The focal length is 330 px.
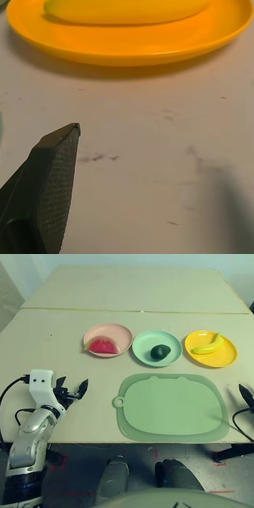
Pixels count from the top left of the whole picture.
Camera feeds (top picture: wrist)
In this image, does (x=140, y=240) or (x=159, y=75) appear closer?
(x=140, y=240)

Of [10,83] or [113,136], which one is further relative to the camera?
[10,83]

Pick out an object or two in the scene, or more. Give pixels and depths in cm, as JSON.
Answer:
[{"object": "yellow plate", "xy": [133, 41], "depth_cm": 24.4}]

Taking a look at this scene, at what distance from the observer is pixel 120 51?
235mm

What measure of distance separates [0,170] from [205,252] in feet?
0.323

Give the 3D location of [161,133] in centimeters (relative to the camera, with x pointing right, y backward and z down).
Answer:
(1.8, -16.9, 0.3)

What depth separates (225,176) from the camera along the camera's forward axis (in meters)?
0.146

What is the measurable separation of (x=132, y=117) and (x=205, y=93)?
0.162 ft

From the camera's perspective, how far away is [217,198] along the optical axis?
137mm

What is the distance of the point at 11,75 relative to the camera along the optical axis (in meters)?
0.219

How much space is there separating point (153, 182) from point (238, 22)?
0.153 m

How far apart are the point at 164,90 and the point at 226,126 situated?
1.82 inches

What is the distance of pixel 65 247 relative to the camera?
12.5 centimetres

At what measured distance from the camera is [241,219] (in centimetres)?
12.9

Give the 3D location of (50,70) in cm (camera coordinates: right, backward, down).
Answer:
(-5.2, -22.2, -3.9)

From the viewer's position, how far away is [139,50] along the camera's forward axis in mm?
234

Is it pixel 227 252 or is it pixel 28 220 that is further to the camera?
pixel 227 252

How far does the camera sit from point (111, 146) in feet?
0.538
